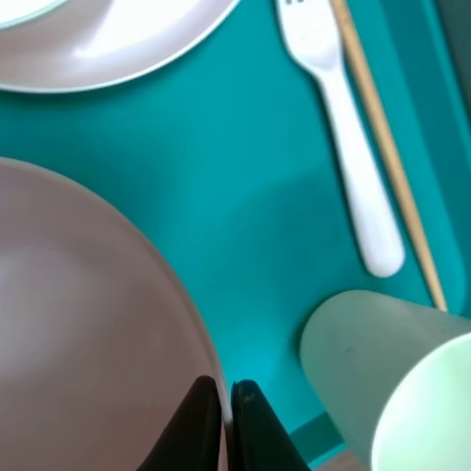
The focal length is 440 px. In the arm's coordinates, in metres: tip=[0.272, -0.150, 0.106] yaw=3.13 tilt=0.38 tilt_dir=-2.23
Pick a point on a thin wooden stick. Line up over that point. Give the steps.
Thin wooden stick: pixel (359, 65)
Going straight down, the gripper lands at: (166, 276)
Error right in the image ≈ 0.089 m
Error up in the image ≈ 0.098 m
Image right, in the arm's axes = (cos(yaw), sin(yaw)) = (cos(3.13), sin(3.13)) = (-1.000, 0.012)
Image up, in the arm's axes = (-sin(yaw), cos(yaw)) = (-0.012, -1.000)
Move = error right · image right + error up · image up = 0.089 · (-1.000, 0.012) + 0.098 · (-0.012, -1.000) = (-0.090, -0.097) m
Goal = tip + move = (0.272, -0.150) + (-0.090, -0.097) = (0.182, -0.247) m
Distance to move = √((-0.090)² + (-0.097)²) = 0.132 m
Lined up already (within 0.02 m)? 0.132 ≥ 0.02, so no
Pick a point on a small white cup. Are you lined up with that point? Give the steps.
Small white cup: pixel (437, 384)
Going straight down, the gripper lands at: (166, 276)
Error right in the image ≈ 0.119 m
Error up in the image ≈ -0.047 m
Image right, in the arm's axes = (cos(yaw), sin(yaw)) = (cos(3.13), sin(3.13)) = (-1.000, 0.012)
Image up, in the arm's axes = (-sin(yaw), cos(yaw)) = (-0.012, -1.000)
Move = error right · image right + error up · image up = 0.119 · (-1.000, 0.012) + (-0.047) · (-0.012, -1.000) = (-0.118, 0.048) m
Goal = tip + move = (0.272, -0.150) + (-0.118, 0.048) = (0.154, -0.102) m
Distance to move = √((-0.118)² + 0.048²) = 0.127 m
Lined up (within 0.02 m)? 0.127 ≥ 0.02, so no
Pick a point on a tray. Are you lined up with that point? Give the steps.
Tray: pixel (196, 143)
Going straight down, the gripper lands at: (166, 276)
Error right in the image ≈ 0.013 m
Error up in the image ≈ 0.060 m
Image right, in the arm's axes = (cos(yaw), sin(yaw)) = (cos(3.13), sin(3.13)) = (-1.000, 0.012)
Image up, in the arm's axes = (-sin(yaw), cos(yaw)) = (-0.012, -1.000)
Move = error right · image right + error up · image up = 0.013 · (-1.000, 0.012) + 0.060 · (-0.012, -1.000) = (-0.014, -0.060) m
Goal = tip + move = (0.272, -0.150) + (-0.014, -0.060) = (0.258, -0.210) m
Distance to move = √((-0.014)² + (-0.060)²) = 0.062 m
Lined up (within 0.02 m)? 0.062 ≥ 0.02, so no
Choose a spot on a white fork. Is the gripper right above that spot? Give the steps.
White fork: pixel (308, 22)
Going straight down, the gripper lands at: (166, 276)
Error right in the image ≈ 0.063 m
Error up in the image ≈ 0.114 m
Image right, in the arm's axes = (cos(yaw), sin(yaw)) = (cos(3.13), sin(3.13)) = (-1.000, 0.012)
Image up, in the arm's axes = (-sin(yaw), cos(yaw)) = (-0.012, -1.000)
Move = error right · image right + error up · image up = 0.063 · (-1.000, 0.012) + 0.114 · (-0.012, -1.000) = (-0.064, -0.113) m
Goal = tip + move = (0.272, -0.150) + (-0.064, -0.113) = (0.208, -0.263) m
Distance to move = √((-0.064)² + (-0.113)²) = 0.130 m
Lined up (within 0.02 m)? 0.130 ≥ 0.02, so no
